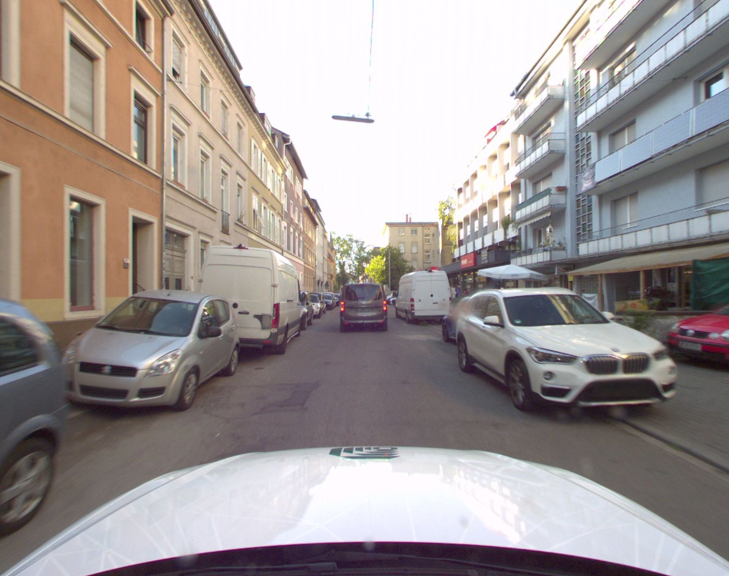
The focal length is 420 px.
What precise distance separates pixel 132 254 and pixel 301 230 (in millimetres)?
33335

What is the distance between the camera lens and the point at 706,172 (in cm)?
1321

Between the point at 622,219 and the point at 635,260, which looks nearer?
the point at 635,260

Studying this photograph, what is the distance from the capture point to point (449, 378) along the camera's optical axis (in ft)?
24.9

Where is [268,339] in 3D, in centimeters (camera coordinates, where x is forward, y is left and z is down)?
(943, 221, 116)

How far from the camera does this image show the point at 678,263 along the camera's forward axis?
1014 cm

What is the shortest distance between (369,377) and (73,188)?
748 cm

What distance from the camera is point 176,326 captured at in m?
6.10

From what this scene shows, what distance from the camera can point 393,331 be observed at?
52.5 feet

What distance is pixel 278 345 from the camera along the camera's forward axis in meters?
10.6

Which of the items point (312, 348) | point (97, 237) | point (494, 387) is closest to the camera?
point (494, 387)

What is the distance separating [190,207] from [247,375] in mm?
9264

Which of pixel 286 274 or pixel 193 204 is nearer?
pixel 286 274

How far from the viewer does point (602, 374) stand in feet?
16.0

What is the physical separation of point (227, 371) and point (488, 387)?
481cm

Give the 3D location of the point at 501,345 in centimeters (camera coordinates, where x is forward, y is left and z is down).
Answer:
(615, -200, 84)

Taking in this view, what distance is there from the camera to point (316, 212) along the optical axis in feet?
189

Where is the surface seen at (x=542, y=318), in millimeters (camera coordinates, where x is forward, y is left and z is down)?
(7341, -3097, 530)

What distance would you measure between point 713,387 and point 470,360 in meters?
3.52

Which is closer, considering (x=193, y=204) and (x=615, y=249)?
(x=193, y=204)

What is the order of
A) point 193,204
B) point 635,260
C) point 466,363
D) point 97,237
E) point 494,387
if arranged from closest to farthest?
point 494,387 < point 466,363 < point 97,237 < point 635,260 < point 193,204

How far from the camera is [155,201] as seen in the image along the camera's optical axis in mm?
12536

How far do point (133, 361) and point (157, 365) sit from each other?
32cm
